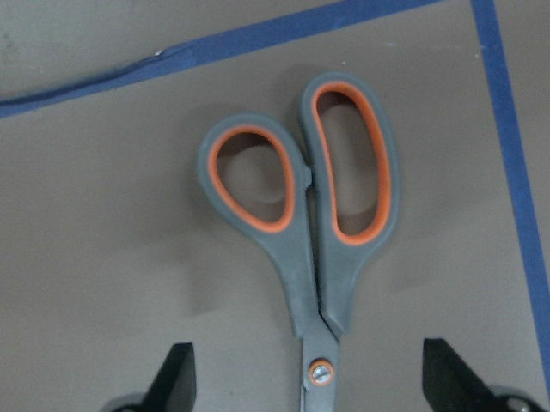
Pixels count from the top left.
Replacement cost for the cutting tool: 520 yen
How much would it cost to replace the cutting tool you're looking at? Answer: 520 yen
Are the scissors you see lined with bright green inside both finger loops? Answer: No, the finger loops are lined with orange.
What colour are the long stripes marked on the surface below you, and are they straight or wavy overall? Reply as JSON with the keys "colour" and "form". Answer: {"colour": "blue", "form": "straight"}
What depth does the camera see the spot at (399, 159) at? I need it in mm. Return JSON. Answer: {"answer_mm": 168}
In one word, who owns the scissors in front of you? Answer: Unknown.
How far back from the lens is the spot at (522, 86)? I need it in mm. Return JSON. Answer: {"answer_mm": 171}
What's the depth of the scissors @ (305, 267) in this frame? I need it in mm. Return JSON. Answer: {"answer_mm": 158}
